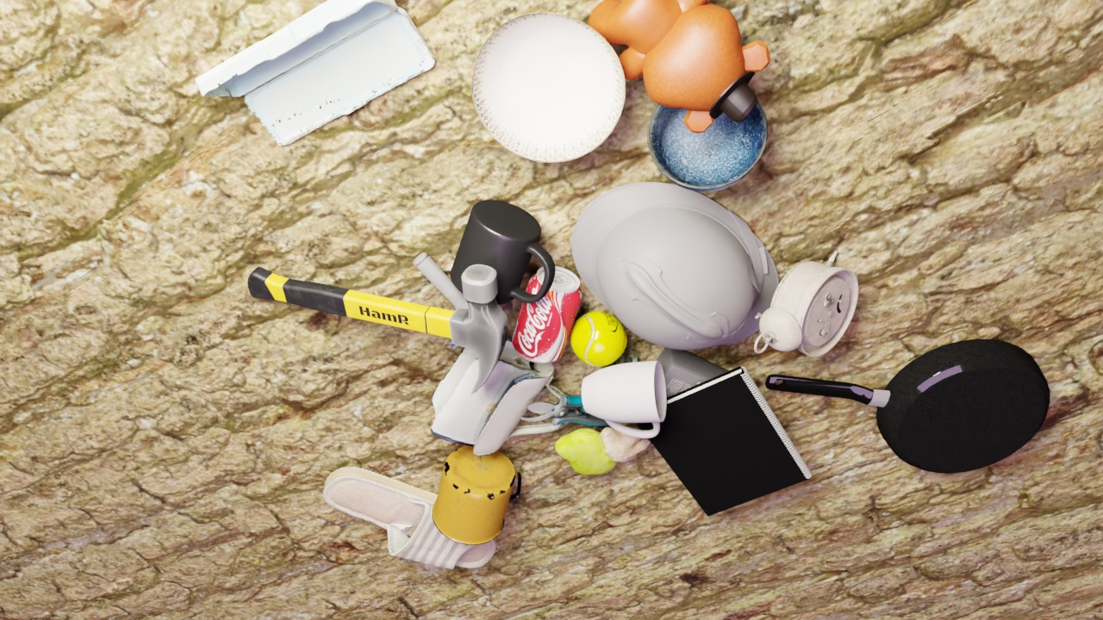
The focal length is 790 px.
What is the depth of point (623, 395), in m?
0.905
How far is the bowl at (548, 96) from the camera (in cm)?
76.5
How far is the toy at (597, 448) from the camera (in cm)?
104.7
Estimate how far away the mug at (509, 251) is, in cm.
86.1
